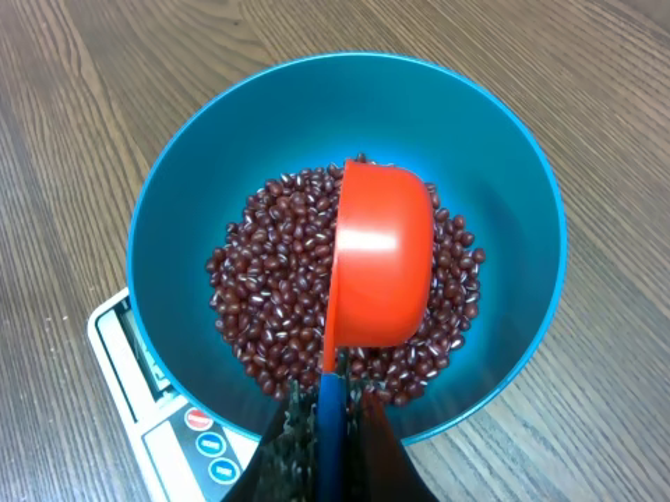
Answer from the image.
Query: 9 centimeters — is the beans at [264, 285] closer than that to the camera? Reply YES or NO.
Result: NO.
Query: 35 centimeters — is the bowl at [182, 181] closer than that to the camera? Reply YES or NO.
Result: YES.
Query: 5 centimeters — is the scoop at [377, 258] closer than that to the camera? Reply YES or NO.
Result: NO.
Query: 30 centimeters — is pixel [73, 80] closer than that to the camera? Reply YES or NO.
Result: NO.
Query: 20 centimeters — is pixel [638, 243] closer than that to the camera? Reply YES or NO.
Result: NO.
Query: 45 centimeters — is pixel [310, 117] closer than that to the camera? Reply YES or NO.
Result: YES.
